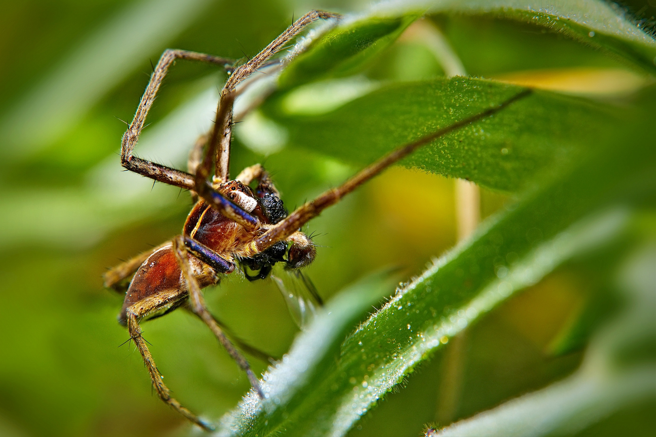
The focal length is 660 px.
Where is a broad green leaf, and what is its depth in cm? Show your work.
Position in the image: (462, 148)
Opposite edges: (267, 114), (609, 132)
Size in pixels = √((609 - 267)² + (132 - 114)²) = 342 px
Physical size ≈ 2.5 cm
Distance = focal length · physical size / size in pixels = 660 · 2.5 / 342 = 4.8 cm
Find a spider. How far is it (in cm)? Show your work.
Position in the image: (226, 217)
Opposite edges: (143, 361), (337, 17)
Size in pixels = √((337 - 143)² + (361 - 17)²) = 395 px
Physical size ≈ 3.4 cm
Distance = focal length · physical size / size in pixels = 660 · 3.4 / 395 = 5.7 cm
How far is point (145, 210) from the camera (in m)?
0.07
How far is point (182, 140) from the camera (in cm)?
6.8
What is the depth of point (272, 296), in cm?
6.9
